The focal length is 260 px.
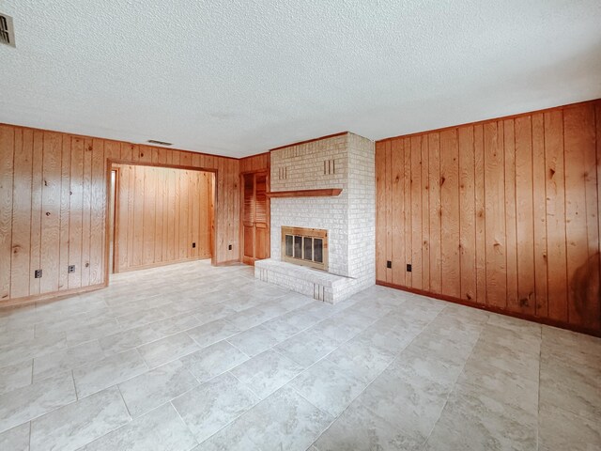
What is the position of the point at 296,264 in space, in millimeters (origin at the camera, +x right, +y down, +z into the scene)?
(-74, 681, 4574)

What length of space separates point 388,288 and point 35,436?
12.9 ft

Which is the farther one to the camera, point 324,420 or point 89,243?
point 89,243

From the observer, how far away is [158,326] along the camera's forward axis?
9.40 ft

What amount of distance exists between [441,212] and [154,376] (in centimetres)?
376

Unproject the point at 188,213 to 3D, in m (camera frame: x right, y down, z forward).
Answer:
(-2.68, -0.28, 6.27)

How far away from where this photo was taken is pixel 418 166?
3850mm

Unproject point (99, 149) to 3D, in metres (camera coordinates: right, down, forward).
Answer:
(-3.16, -1.19, 4.11)

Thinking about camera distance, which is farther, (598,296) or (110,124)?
(110,124)

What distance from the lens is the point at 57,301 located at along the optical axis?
3648 mm

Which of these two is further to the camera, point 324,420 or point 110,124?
point 110,124

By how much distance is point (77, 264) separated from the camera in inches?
157

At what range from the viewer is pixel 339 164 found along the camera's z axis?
12.8ft

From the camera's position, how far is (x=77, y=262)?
399 centimetres

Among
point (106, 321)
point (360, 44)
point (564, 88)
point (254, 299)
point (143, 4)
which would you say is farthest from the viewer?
point (254, 299)

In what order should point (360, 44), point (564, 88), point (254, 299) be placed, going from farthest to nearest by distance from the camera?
point (254, 299) > point (564, 88) > point (360, 44)

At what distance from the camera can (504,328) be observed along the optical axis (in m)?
2.83

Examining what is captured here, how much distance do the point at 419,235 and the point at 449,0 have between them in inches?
118

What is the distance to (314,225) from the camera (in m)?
4.29

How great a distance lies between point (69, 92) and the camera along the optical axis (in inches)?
98.0

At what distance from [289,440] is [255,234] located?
456 cm

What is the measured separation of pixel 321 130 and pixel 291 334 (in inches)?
107

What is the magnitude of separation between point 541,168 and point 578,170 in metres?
0.30
